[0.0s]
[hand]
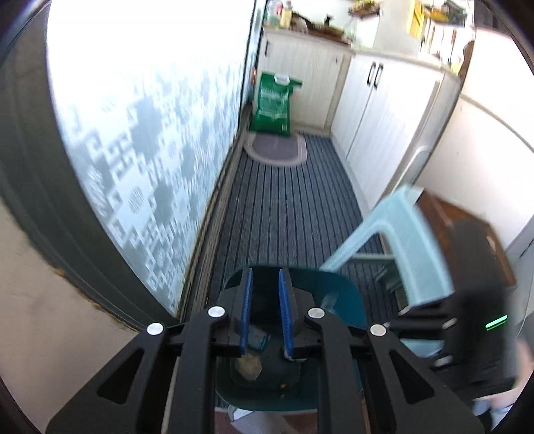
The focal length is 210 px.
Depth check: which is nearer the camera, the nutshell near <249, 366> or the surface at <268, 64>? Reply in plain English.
Out of the nutshell near <249, 366> and the surface at <268, 64>, closest to the camera is the nutshell near <249, 366>.

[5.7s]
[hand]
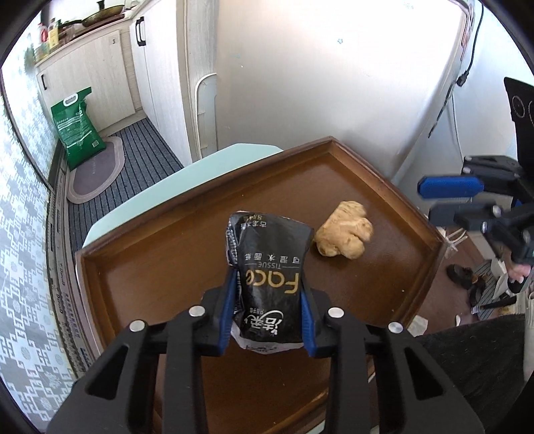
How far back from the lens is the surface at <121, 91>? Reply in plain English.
The depth at the surface at <121, 91> is 798 mm.

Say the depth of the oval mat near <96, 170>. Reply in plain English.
Relative to the camera, the oval mat near <96, 170> sits at a depth of 766 mm.

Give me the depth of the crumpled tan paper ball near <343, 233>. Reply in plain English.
The crumpled tan paper ball near <343, 233> appears at a camera distance of 132 mm.

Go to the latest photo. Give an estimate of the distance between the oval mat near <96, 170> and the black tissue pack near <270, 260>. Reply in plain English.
The oval mat near <96, 170> and the black tissue pack near <270, 260> sit about 1126 mm from each other.

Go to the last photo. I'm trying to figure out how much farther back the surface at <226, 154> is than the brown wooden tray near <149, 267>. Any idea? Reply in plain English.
Relative to the camera, the surface at <226, 154> is deeper than the brown wooden tray near <149, 267> by 93 mm.

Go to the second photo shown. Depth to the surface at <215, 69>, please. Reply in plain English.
The distance from the camera to the surface at <215, 69> is 365 mm.

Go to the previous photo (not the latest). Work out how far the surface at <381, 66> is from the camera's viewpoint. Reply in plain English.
The range from the camera to the surface at <381, 66> is 622 mm.

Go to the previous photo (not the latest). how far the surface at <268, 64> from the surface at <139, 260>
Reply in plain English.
The segment joining the surface at <268, 64> and the surface at <139, 260> has a length of 1353 mm.

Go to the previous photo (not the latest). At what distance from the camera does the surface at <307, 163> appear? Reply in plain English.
The surface at <307, 163> is at a depth of 1100 mm.

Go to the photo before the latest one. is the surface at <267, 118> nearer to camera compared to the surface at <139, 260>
No.

